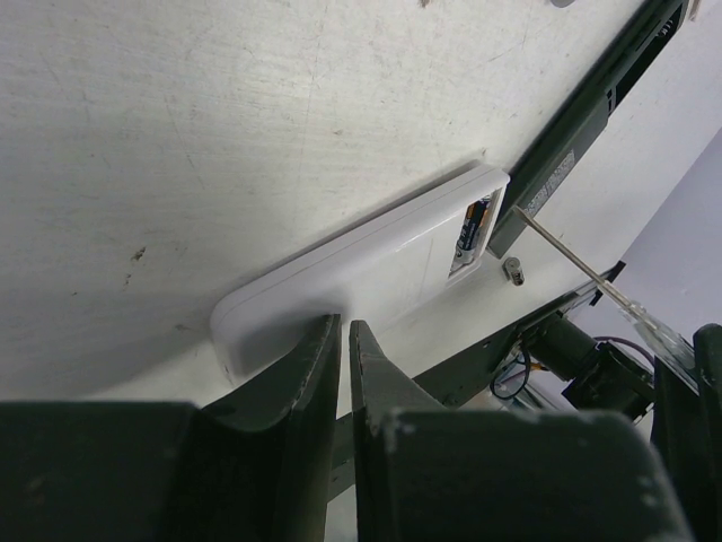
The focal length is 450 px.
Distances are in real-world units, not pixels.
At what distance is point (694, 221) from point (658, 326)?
0.611m

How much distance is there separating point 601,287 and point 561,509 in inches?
7.64

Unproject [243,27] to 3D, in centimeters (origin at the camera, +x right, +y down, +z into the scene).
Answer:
(-2.3, -5.0, 8.9)

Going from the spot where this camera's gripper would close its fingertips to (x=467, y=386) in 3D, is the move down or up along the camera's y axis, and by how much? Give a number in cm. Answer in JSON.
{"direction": "down", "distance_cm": 10.5}

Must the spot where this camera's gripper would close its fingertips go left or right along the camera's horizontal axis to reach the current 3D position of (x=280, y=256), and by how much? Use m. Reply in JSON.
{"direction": "left", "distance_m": 0.020}

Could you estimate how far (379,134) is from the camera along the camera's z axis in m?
0.137

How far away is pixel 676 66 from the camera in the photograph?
11.86 inches

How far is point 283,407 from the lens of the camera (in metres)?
0.077

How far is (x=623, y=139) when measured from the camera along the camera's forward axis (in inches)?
12.53

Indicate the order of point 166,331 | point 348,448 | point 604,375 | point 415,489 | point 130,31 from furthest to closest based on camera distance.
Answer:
point 604,375, point 348,448, point 166,331, point 130,31, point 415,489

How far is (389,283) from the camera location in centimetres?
16.6

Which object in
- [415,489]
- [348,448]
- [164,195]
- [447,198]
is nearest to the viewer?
[415,489]

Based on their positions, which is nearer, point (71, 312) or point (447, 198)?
point (71, 312)

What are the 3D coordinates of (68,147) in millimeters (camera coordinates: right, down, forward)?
(-53, -24, 81)

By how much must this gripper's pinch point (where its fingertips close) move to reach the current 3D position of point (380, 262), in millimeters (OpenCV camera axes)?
(13, -22, 3)

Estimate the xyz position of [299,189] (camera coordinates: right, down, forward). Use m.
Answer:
(-0.017, -0.025, 0.128)

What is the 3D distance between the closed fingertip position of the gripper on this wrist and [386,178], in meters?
0.053

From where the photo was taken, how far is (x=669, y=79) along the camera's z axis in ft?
1.007

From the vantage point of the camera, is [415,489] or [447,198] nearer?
[415,489]

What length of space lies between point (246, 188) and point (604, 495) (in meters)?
0.103

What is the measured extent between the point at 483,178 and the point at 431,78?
5.4cm

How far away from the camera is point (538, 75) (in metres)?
0.181

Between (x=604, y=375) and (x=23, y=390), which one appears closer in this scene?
(x=23, y=390)

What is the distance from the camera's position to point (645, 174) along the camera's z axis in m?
0.448

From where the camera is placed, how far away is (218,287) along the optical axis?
129 millimetres

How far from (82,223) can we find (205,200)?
0.090ft

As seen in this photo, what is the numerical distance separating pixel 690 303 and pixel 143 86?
828 millimetres
